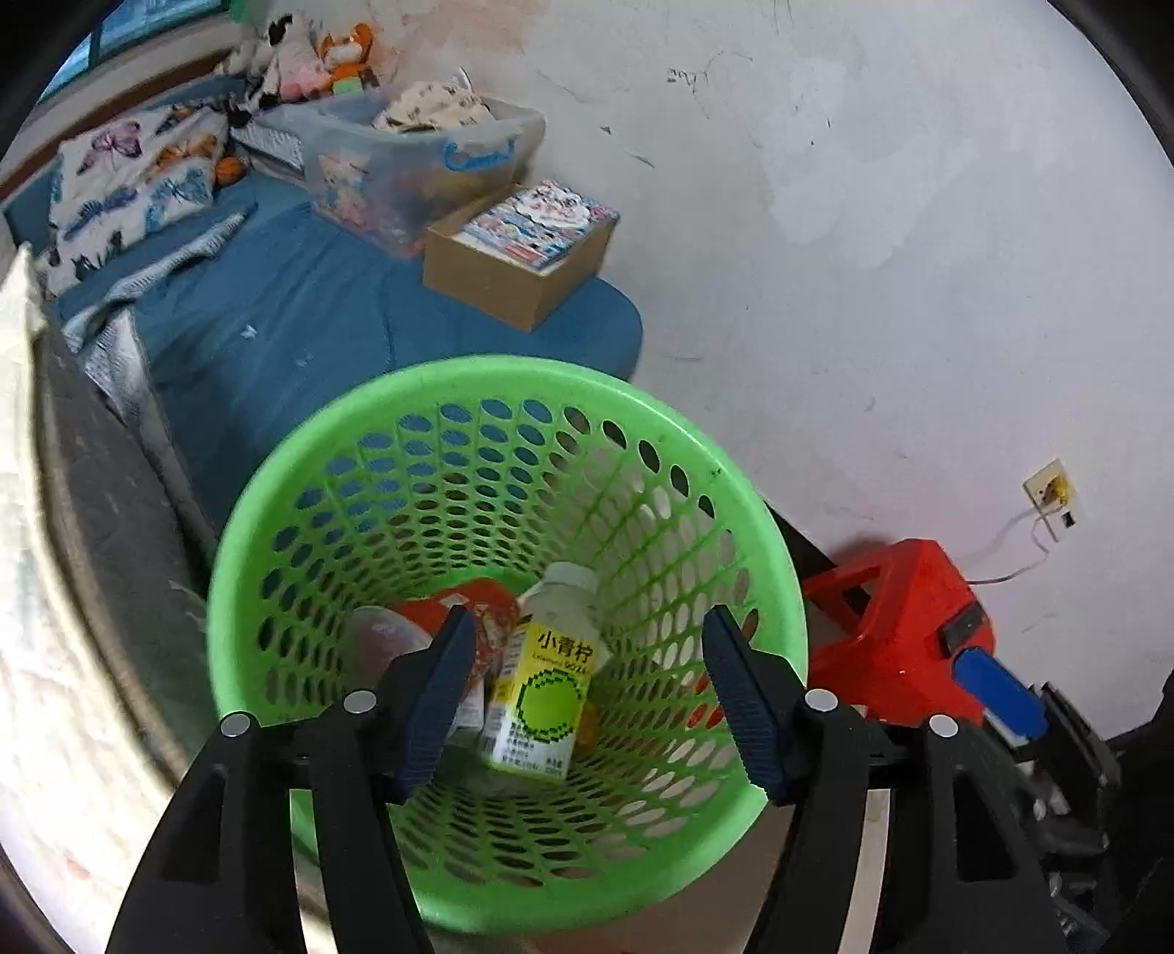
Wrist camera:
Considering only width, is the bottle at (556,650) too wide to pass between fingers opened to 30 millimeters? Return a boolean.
True
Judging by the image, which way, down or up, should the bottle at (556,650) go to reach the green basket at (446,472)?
Up
